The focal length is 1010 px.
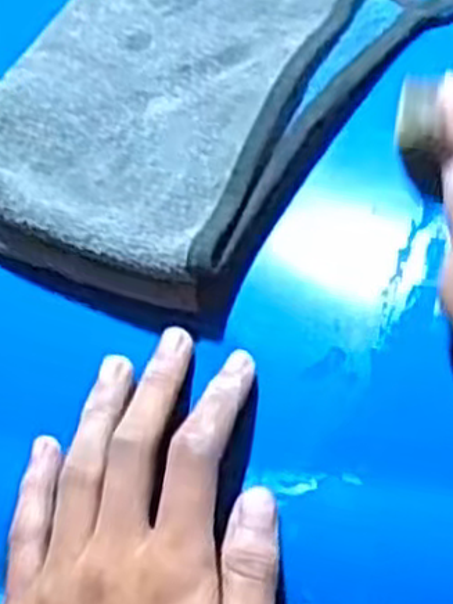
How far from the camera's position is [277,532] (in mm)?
341

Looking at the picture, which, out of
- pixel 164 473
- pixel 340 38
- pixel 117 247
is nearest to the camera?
pixel 164 473

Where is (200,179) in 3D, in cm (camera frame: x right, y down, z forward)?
(-1.0, -4.5, 39.4)

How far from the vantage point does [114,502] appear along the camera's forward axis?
1.115 ft

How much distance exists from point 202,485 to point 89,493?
4.1 centimetres

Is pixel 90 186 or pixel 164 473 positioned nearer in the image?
pixel 164 473

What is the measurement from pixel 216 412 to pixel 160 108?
141mm

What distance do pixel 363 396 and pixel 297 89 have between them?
12.7 cm

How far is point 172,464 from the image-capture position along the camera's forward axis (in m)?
0.339

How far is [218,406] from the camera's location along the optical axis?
34.7 centimetres

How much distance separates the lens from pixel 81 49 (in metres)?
0.456

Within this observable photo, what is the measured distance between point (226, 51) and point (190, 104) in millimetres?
32

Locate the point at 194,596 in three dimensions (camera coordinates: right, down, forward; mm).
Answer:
(-11, 95, 317)

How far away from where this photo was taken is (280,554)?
0.342 meters

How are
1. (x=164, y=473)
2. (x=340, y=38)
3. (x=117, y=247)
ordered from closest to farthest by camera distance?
(x=164, y=473) → (x=117, y=247) → (x=340, y=38)

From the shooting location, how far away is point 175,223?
382mm

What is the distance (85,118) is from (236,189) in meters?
0.080

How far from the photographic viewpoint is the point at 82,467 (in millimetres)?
353

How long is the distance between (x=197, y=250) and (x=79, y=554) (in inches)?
4.56

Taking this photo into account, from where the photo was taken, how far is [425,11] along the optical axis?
45.0 centimetres

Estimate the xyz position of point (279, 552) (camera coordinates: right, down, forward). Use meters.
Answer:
(0.018, 0.086, 0.340)

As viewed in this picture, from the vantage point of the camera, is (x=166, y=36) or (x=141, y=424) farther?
(x=166, y=36)

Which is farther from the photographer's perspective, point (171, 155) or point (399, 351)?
point (171, 155)
